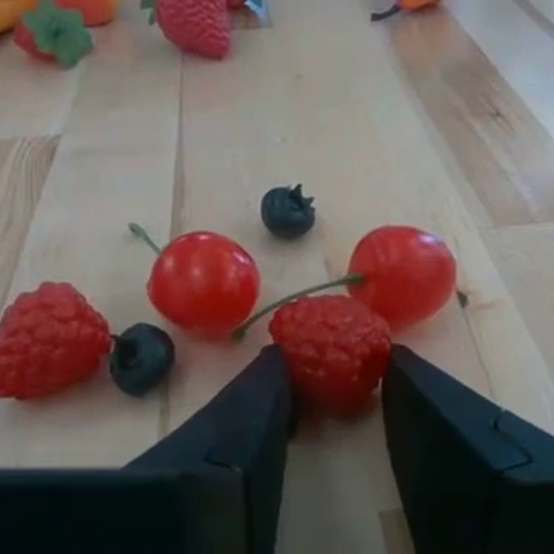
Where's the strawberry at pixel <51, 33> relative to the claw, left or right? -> left
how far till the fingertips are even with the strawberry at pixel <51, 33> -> 14.1 centimetres
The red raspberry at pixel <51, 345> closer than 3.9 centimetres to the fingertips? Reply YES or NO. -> NO
